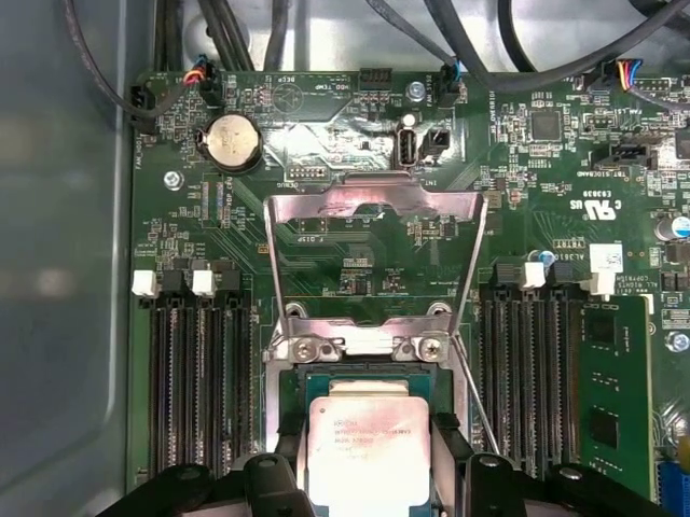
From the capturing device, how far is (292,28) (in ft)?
0.61

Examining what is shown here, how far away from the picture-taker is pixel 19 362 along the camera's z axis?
11.0 centimetres

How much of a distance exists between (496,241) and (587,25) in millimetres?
109

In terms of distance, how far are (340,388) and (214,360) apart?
4.8cm

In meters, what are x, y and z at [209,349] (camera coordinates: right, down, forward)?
(-0.049, 0.032, 0.159)

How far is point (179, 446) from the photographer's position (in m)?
0.16

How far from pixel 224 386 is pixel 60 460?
0.05 metres

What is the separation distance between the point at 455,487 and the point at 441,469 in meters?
0.02

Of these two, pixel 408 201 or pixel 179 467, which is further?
pixel 408 201

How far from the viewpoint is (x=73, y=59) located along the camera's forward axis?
0.13 meters

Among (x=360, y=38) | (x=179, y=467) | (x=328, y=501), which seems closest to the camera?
(x=179, y=467)

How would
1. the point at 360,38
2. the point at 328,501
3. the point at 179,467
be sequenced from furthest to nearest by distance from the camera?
1. the point at 360,38
2. the point at 328,501
3. the point at 179,467

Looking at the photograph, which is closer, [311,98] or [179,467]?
[179,467]

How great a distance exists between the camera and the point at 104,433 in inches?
5.83

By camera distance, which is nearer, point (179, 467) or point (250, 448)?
point (179, 467)

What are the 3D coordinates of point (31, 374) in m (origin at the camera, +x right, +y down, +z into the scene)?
(-0.084, 0.030, 0.114)

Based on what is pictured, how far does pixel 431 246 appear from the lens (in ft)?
0.54

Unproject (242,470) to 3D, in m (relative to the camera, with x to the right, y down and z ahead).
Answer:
(-0.026, 0.054, 0.111)

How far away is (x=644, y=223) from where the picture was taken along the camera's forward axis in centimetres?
16.7

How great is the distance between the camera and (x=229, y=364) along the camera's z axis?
15.9cm

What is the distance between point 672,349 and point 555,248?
0.06 m

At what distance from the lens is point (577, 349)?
15.6 cm

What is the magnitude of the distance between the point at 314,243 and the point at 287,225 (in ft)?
0.04
